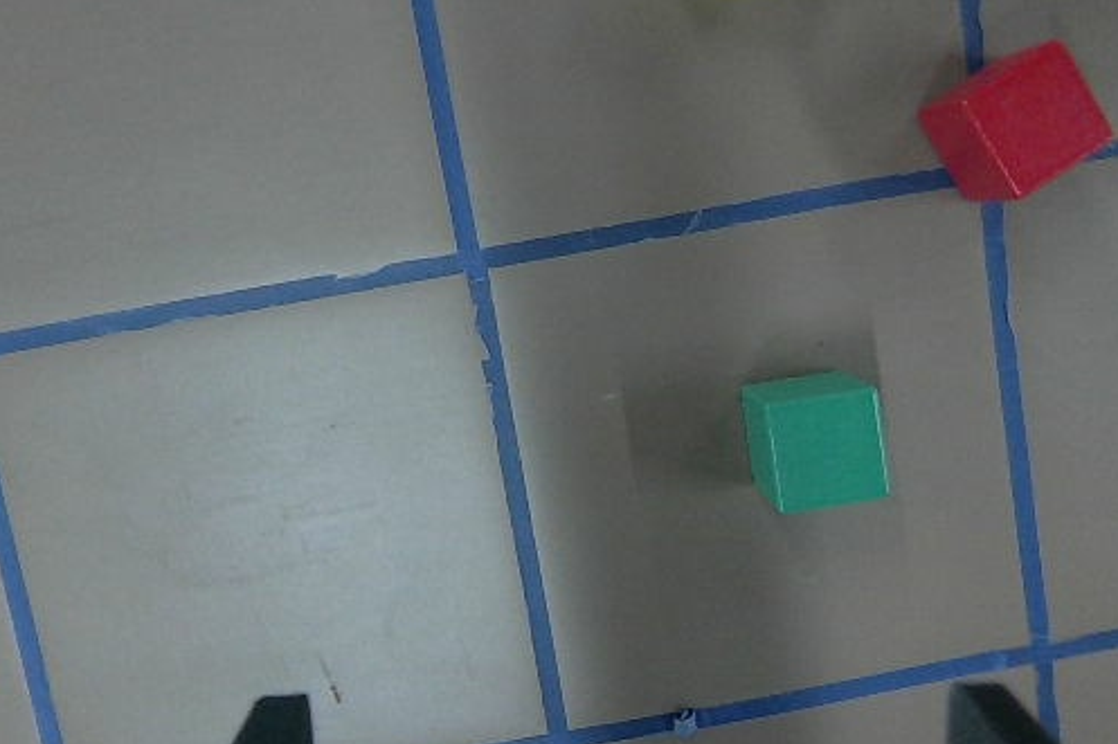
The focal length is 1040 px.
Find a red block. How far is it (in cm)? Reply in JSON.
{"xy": [1022, 120], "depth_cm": 42.9}
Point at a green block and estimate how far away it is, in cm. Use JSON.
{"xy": [813, 425], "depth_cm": 44.1}
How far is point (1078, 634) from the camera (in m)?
0.511
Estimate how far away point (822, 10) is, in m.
0.470
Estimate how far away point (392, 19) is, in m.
0.464
